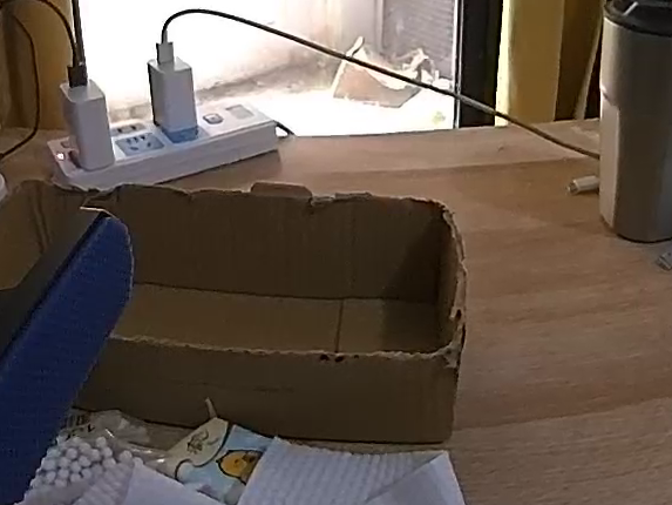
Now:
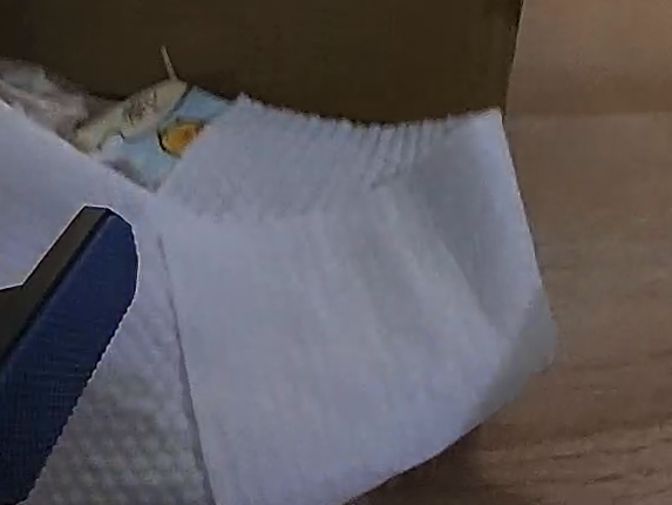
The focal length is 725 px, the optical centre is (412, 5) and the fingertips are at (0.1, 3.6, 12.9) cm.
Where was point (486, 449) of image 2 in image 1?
out of view
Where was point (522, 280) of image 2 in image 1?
out of view
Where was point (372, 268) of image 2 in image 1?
out of view
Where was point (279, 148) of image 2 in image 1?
[306, 474]
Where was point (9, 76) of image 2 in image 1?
[99, 421]
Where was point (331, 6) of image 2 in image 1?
[329, 378]
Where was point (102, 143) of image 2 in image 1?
[178, 469]
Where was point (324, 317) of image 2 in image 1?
out of view
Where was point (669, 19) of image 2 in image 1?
[574, 339]
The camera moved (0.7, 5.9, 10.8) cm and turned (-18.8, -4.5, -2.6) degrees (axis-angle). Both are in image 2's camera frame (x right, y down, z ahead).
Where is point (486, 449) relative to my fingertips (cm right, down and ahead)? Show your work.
Match in image 1: out of view, so can't triangulate
Estimated depth ~ 15.0 cm
Right of the camera ~ 1.8 cm
Down from the camera ~ 10.7 cm
Offset = (right, down, depth) - fingertips = (1.8, 10.7, 15.0) - (0.1, 3.6, 12.9) = (1.7, 7.1, 2.1) cm
Is that point where the fingertips would close? no
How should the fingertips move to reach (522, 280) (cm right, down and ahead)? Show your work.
Match in image 1: out of view, so can't triangulate
Estimated depth ~ 14.1 cm
Right of the camera ~ 2.3 cm
Down from the camera ~ 5.7 cm
Offset = (right, down, depth) - fingertips = (2.3, 5.7, 14.1) - (0.1, 3.6, 12.9) = (2.2, 2.1, 1.2) cm
Is that point where the fingertips would close? no
